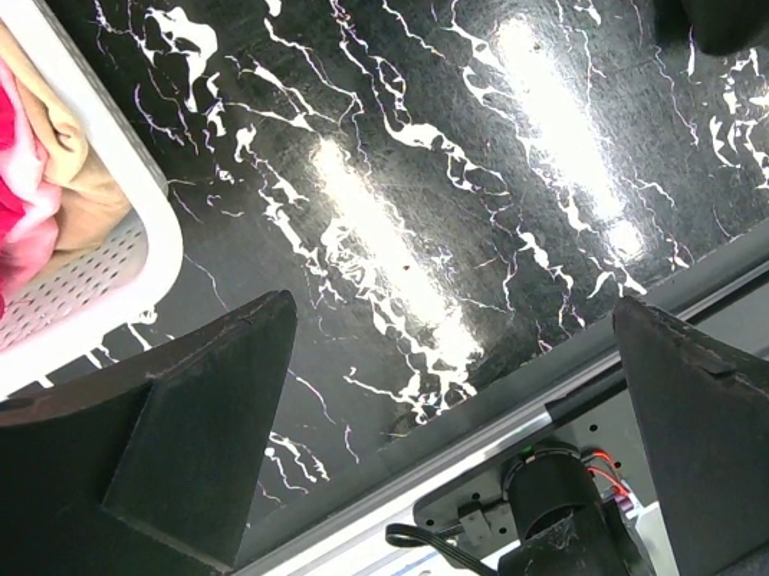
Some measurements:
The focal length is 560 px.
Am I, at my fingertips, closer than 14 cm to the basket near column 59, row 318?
no
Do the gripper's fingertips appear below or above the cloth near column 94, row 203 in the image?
below
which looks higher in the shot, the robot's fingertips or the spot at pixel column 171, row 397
the robot's fingertips
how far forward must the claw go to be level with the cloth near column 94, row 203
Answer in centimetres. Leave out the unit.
10.8
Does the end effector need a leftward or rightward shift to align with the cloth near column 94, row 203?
left
